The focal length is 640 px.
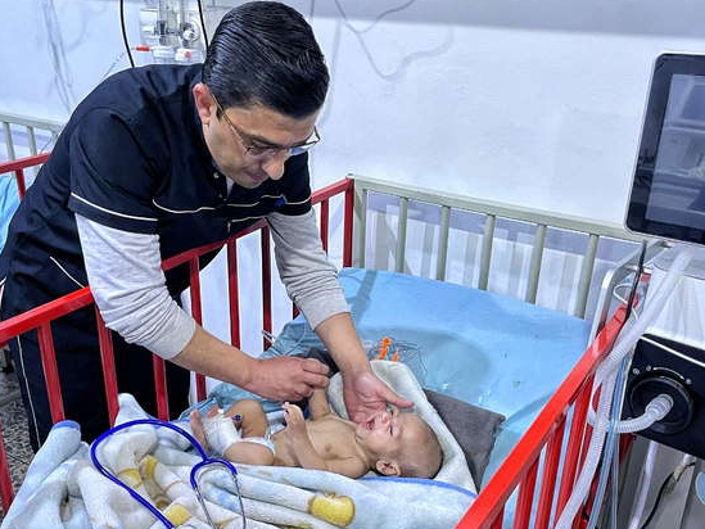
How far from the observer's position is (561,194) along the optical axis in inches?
68.7

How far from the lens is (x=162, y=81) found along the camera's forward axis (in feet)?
3.93

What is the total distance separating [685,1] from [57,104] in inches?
94.5

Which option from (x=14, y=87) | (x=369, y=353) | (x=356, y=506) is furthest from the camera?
(x=14, y=87)

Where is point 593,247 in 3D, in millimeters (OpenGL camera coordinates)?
(633, 45, -1692)

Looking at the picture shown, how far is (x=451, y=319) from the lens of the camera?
176 centimetres

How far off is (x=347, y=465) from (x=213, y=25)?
1.58 metres

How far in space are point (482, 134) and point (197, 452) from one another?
1135 millimetres

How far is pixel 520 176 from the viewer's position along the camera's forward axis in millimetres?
1789

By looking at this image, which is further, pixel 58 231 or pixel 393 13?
pixel 393 13

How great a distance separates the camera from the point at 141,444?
4.01 feet

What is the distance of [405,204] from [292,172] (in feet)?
2.19

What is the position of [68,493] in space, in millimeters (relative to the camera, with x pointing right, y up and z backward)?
(-513, -414, -1135)

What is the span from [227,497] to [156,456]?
0.19 m

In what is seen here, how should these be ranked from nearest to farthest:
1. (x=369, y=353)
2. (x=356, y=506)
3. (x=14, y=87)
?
1. (x=356, y=506)
2. (x=369, y=353)
3. (x=14, y=87)

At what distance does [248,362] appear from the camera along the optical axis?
1.31 m

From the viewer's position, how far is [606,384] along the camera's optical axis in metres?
0.96

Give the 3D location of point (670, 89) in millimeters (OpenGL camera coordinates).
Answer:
(438, 241, -891)

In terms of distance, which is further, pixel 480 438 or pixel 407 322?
pixel 407 322

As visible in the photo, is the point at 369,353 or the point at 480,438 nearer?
the point at 480,438

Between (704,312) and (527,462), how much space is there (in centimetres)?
38

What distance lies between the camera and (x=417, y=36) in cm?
183

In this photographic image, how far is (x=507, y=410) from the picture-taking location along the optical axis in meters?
1.50
